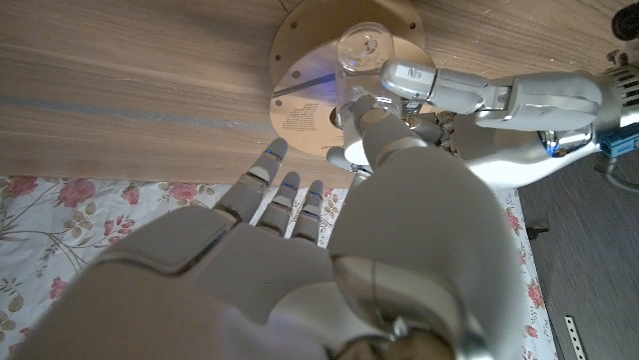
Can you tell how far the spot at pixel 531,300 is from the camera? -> Around 79.4 centimeters.
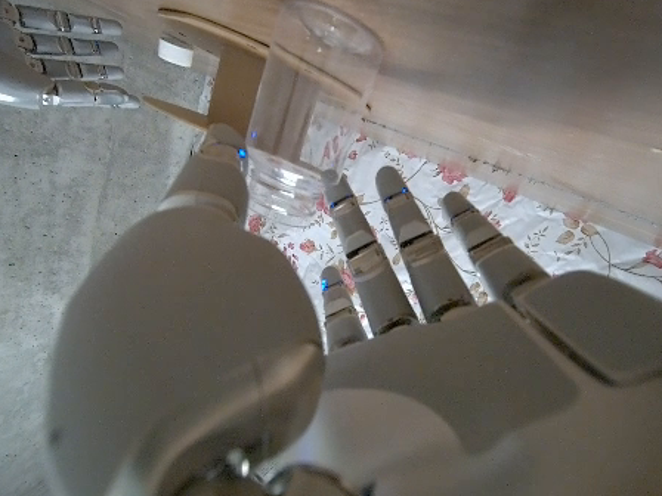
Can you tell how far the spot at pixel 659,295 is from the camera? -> Around 48.7 centimeters.
